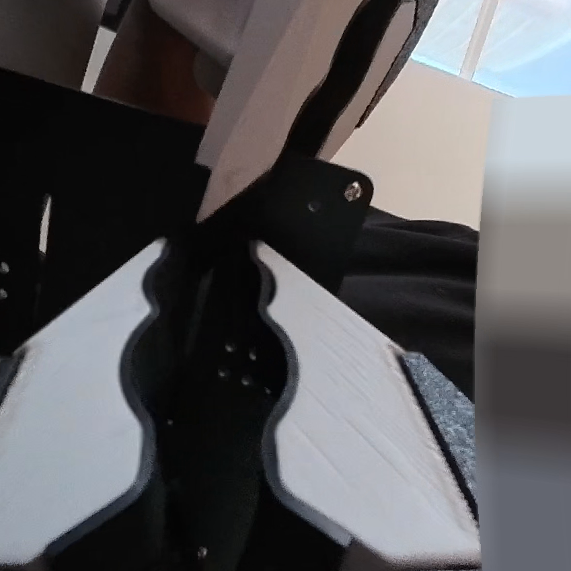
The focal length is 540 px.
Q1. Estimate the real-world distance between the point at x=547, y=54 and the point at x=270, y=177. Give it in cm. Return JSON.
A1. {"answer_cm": 244}

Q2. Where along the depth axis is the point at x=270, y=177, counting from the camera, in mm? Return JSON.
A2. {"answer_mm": 147}

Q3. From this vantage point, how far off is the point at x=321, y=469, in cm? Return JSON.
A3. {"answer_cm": 7}

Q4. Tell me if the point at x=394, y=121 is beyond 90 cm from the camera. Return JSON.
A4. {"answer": true}

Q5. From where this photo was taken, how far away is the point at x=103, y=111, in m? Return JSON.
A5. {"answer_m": 0.15}

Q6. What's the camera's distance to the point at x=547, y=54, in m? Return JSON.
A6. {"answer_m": 2.22}

